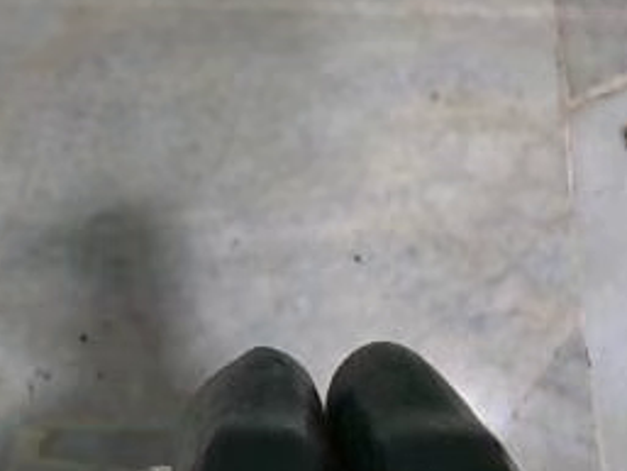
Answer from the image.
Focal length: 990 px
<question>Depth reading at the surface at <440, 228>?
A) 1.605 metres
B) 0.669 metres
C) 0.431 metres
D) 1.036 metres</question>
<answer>B)</answer>
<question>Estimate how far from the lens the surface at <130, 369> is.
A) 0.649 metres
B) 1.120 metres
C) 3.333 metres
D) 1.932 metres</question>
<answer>A)</answer>
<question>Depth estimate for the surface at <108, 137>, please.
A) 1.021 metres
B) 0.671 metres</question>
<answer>B)</answer>
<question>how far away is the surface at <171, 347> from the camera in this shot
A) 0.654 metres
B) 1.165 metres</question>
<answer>A)</answer>
